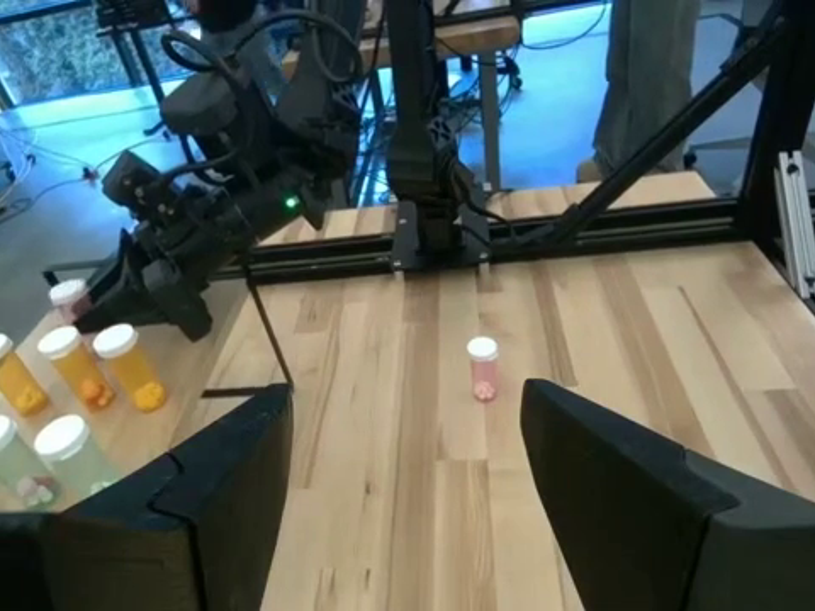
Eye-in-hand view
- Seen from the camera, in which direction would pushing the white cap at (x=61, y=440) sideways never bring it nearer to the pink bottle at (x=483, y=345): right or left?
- Left.
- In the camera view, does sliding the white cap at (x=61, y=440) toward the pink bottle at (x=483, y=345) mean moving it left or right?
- Right.
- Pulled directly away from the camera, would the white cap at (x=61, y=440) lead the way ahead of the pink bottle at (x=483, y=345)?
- No.
